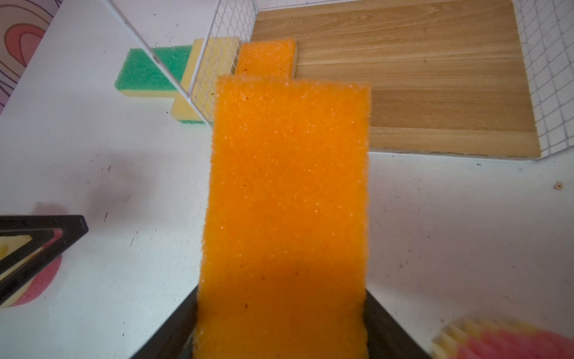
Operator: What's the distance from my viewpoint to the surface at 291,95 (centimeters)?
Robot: Approx. 8.9 centimeters.
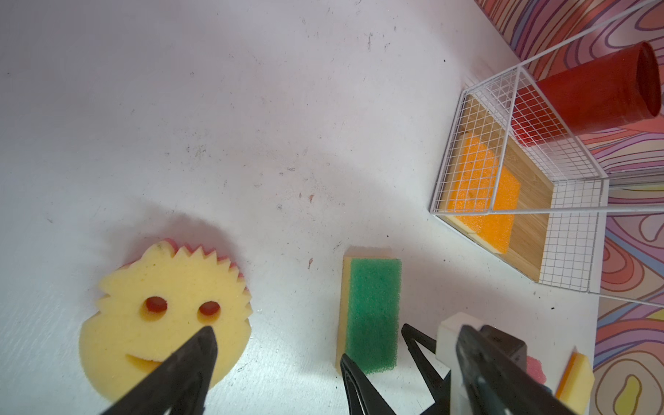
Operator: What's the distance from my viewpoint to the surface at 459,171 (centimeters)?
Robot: Approx. 33.3 centimeters.
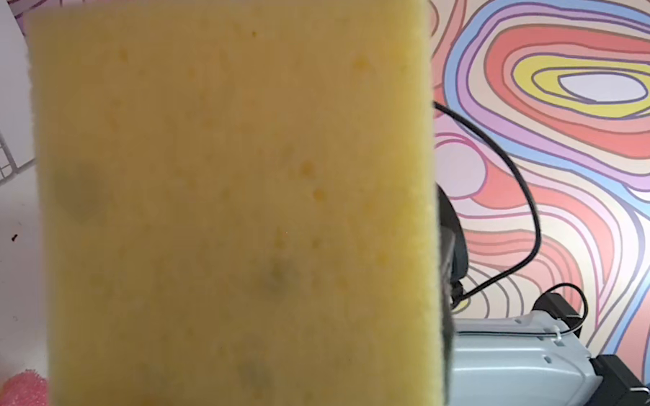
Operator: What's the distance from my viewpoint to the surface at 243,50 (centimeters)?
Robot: Approx. 7.4 centimeters.
